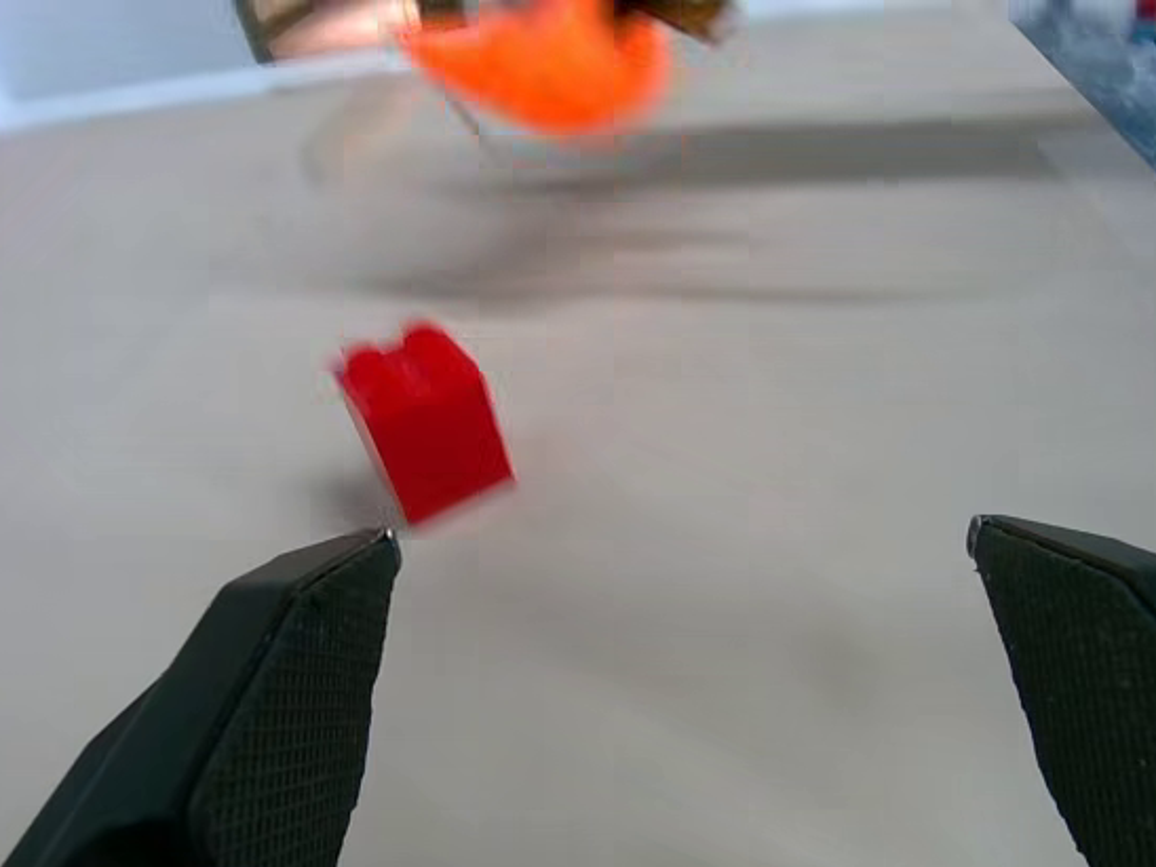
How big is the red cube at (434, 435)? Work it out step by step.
Real span ≈ 4.3 cm
Edge pixels: (395, 346), (463, 498)
Span in pixels = √((463 - 395)² + (498 - 346)²) = 167 px
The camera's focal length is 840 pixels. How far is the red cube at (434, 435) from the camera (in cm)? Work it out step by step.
Depth = focal length × real span / span in pixels = 840 × 4.3 / 167 = 21.6 cm
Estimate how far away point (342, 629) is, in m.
0.082
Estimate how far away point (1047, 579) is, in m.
0.086
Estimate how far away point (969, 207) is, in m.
0.310
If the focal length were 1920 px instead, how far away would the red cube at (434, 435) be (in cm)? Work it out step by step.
Depth = focal length × real span / span in pixels = 1920 × 4.3 / 167 = 49.4 cm
